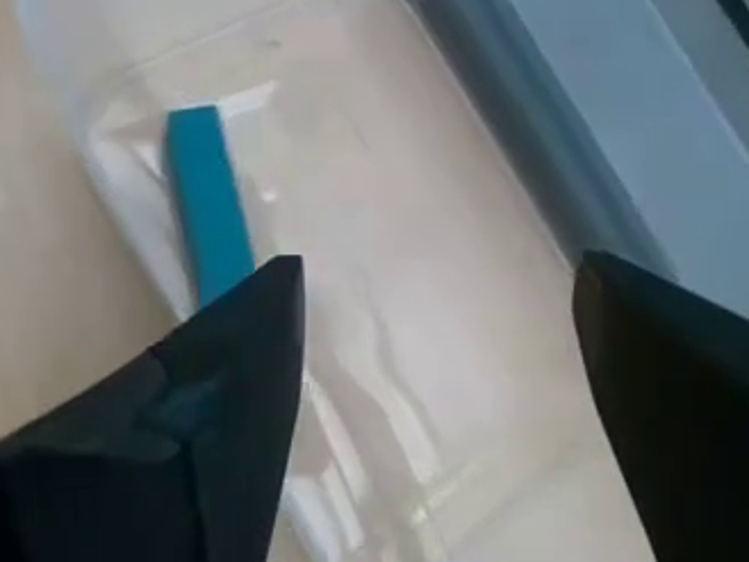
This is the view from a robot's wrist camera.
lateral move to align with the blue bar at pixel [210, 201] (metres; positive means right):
-0.05
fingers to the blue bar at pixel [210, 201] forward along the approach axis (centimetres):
8
